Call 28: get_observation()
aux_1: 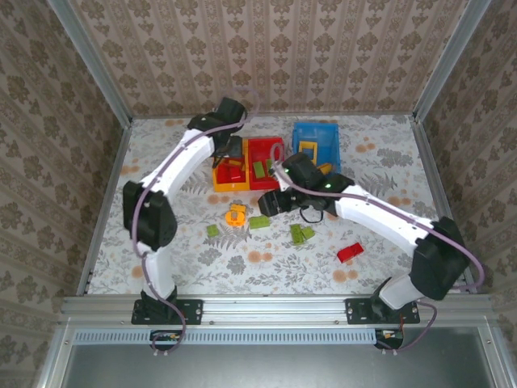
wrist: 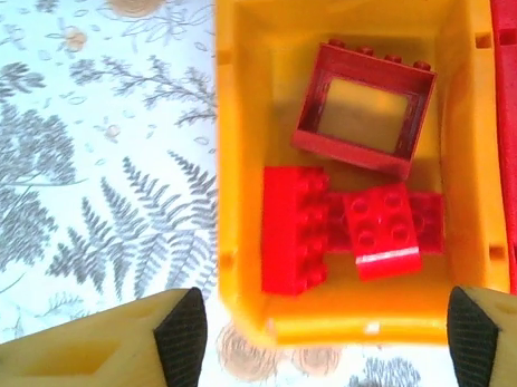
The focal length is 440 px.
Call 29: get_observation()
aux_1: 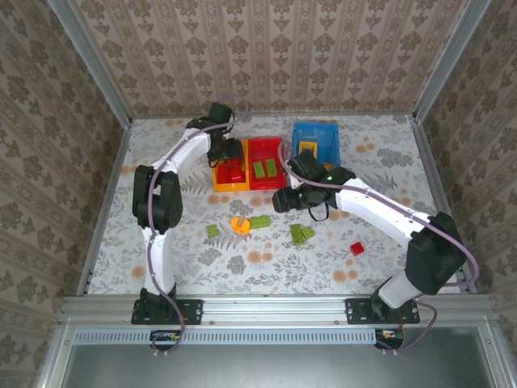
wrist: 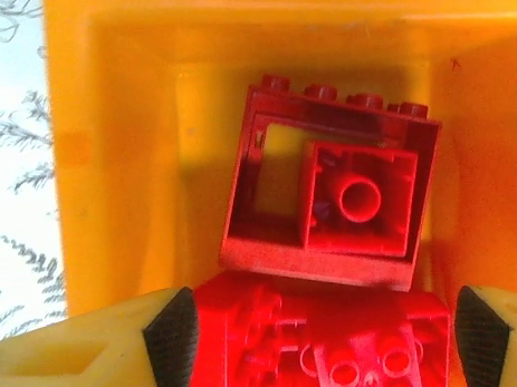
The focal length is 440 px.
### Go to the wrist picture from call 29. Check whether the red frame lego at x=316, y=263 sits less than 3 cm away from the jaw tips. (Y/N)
N

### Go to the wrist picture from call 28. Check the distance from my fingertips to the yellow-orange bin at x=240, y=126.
about 11.3 cm

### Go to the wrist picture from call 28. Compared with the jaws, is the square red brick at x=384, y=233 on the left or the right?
right

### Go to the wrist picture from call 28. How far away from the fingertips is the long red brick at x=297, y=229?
about 12.0 cm

